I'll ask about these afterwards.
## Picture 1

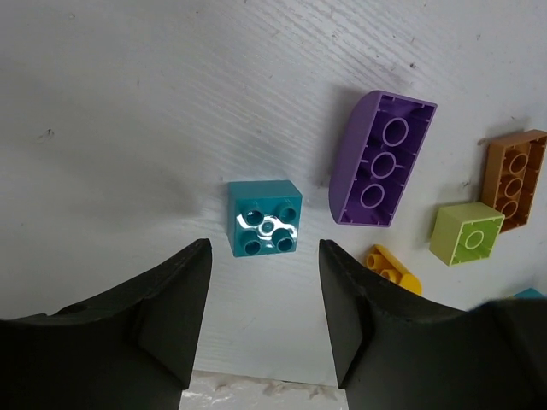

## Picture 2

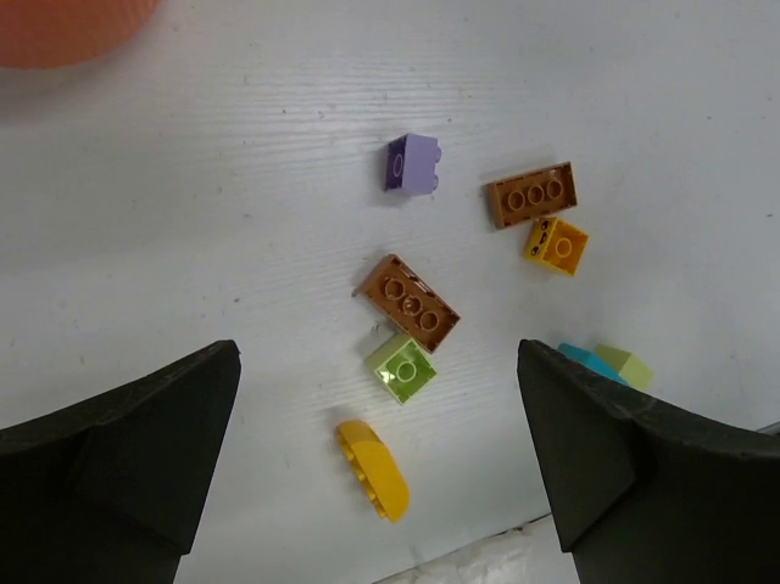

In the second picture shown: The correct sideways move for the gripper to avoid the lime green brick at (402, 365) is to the left.
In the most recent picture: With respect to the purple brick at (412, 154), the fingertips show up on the left side of the frame.
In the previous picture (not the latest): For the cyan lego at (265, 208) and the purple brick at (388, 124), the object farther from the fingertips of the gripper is the purple brick.
